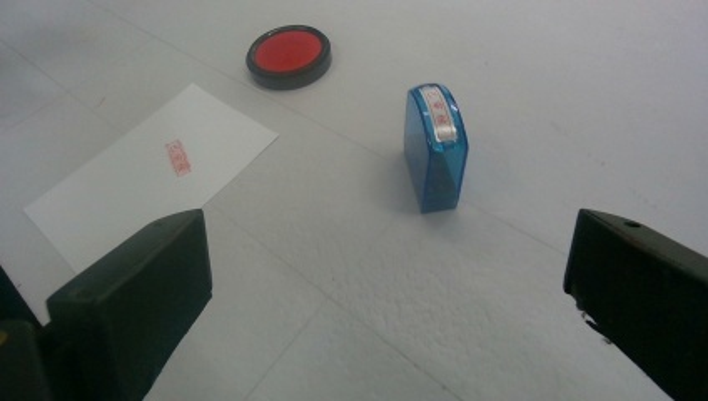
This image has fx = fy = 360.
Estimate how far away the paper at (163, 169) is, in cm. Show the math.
Physical size ~ 14.8 cm
Edges: (57, 248), (240, 113)
Size in pixels = sqrt((240 - 57)**2 + (248 - 113)**2) = 227 px
Distance from the camera = focal length * physical size / size in pixels = 360 * 14.8 / 227 = 23.5 cm
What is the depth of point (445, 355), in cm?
17.1
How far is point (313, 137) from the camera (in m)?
0.26
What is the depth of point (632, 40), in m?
0.27
